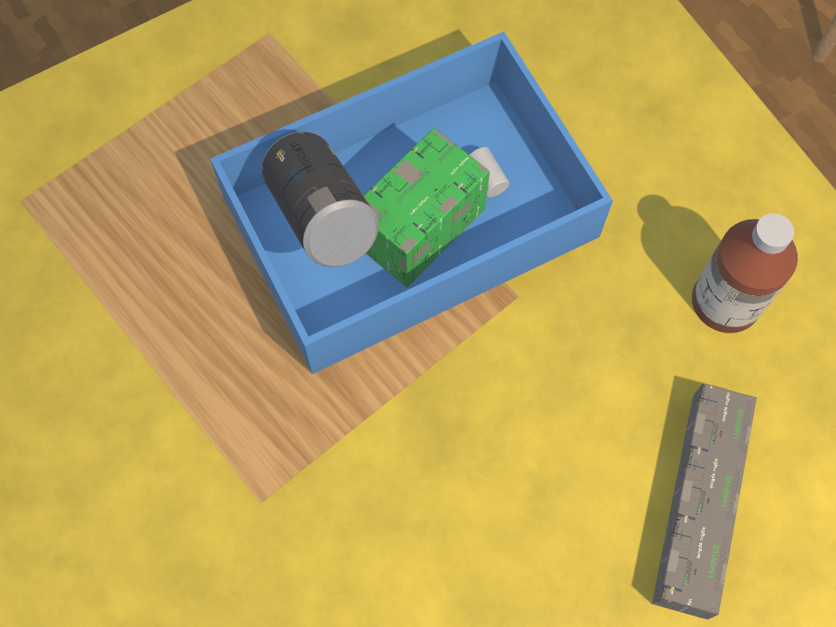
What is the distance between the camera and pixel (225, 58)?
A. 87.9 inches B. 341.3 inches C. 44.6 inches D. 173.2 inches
C.
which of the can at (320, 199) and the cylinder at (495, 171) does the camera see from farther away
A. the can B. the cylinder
B.
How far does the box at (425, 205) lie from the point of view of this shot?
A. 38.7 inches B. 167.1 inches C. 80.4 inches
A.
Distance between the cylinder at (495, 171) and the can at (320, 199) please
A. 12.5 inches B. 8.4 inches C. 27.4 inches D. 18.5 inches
B.
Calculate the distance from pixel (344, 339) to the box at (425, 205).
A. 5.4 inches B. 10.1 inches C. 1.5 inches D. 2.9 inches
A.
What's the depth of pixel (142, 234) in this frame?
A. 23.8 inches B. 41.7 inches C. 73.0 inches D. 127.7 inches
B.
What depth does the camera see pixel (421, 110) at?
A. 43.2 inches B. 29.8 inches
A.
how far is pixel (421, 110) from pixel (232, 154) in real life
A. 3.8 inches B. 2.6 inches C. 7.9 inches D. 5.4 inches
C.
